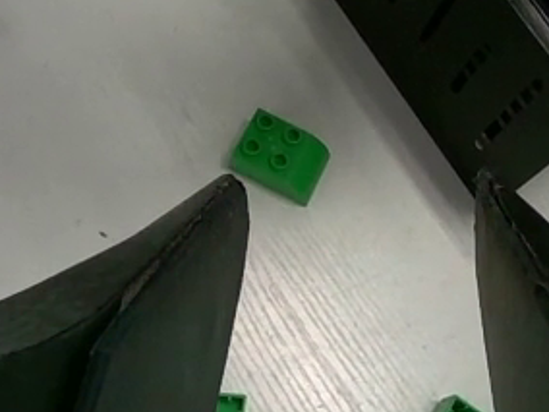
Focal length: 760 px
1. Select the object that is smaller in real life: the black container at [526, 20] or the small square green lego at [277, 151]. Answer in JSON.
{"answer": "small square green lego"}
2. Which direction in the image, down or up, should the small square green lego at [277, 151] be moved toward the black container at [526, 20]? Answer in JSON.
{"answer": "up"}
3. When the black container at [526, 20] is moved to the small square green lego at [277, 151], does it go right or left in the photo? Answer in JSON.
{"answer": "left"}
